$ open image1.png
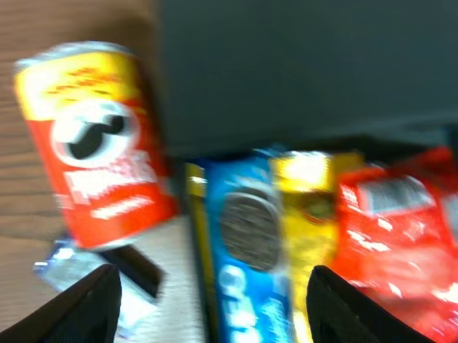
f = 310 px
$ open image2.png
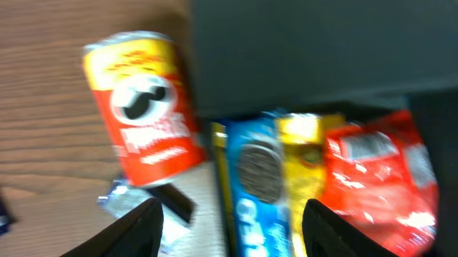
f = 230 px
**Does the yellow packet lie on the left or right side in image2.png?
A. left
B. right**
B

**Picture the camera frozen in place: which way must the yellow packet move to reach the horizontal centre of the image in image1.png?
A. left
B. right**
A

